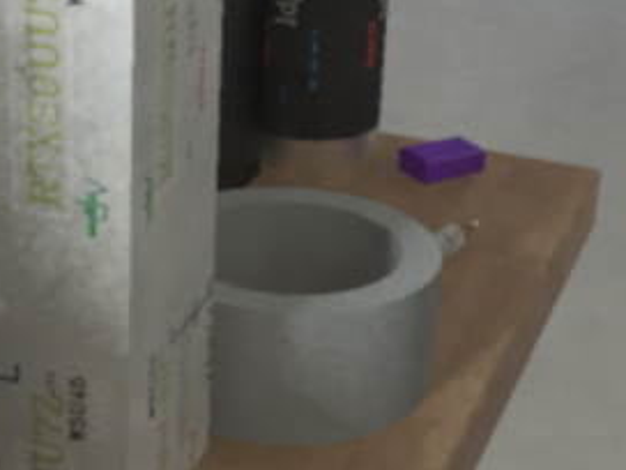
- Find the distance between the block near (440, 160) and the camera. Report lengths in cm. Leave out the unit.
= 82.6
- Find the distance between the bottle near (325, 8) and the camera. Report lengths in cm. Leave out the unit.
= 80.2
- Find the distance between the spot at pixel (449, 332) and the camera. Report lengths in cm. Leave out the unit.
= 69.8
